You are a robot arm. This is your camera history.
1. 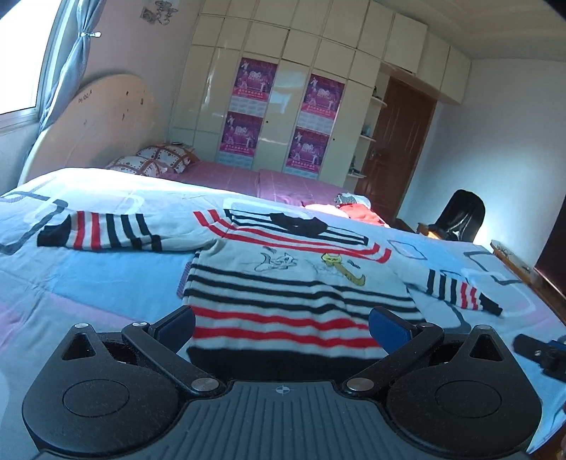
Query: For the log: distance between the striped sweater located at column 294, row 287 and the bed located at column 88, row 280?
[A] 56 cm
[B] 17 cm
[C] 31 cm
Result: C
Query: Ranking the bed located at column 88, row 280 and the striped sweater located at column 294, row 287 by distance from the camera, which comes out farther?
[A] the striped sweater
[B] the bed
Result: A
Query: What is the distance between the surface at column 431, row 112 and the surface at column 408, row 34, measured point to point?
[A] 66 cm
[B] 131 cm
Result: B
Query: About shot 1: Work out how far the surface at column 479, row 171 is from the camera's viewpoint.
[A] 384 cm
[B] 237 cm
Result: B
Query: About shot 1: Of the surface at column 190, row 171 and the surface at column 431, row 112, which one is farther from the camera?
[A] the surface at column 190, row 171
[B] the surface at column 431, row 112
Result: B
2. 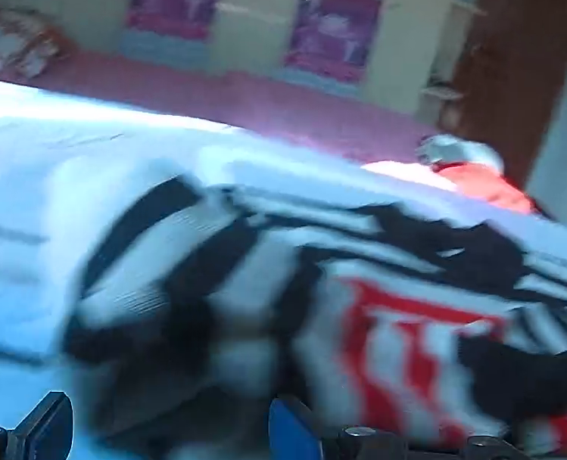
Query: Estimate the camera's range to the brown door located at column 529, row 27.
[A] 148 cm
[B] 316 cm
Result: B
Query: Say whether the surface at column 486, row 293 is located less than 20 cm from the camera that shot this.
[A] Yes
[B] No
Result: B
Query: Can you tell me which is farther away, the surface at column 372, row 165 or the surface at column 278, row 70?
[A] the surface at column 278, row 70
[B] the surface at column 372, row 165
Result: A
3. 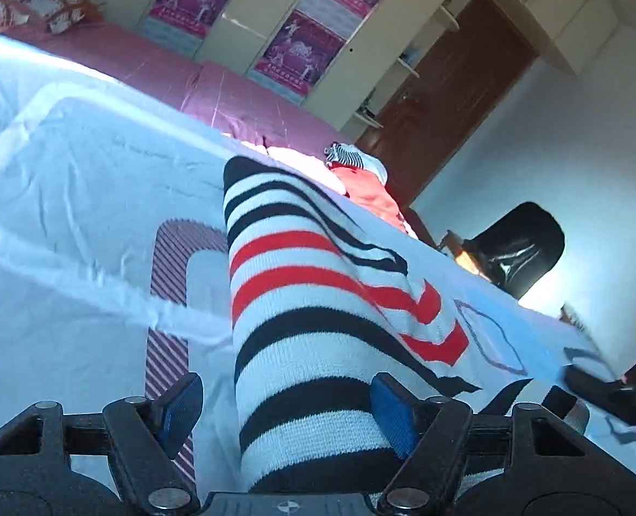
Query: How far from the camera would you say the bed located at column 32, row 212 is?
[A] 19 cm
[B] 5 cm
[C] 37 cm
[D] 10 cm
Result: A
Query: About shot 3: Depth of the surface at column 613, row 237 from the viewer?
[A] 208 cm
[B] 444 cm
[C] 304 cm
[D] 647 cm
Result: A
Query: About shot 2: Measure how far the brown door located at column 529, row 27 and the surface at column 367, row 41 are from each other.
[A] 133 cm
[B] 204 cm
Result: A
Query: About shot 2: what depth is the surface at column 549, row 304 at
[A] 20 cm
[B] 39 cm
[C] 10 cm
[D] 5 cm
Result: B
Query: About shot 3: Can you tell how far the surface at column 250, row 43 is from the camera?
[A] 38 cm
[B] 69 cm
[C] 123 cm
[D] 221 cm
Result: D
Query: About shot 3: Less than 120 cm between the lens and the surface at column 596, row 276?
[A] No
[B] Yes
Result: A
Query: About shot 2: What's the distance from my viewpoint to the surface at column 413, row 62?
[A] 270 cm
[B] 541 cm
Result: A
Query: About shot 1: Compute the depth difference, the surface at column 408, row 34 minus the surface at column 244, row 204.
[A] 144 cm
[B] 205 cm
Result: A
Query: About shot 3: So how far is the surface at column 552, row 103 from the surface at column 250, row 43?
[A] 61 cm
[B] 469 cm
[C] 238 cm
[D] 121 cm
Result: C
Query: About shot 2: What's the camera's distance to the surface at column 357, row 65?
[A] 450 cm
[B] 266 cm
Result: B
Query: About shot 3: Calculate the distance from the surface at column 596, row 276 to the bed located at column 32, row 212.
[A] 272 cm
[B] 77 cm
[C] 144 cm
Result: A
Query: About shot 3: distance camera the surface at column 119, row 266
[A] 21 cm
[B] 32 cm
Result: A
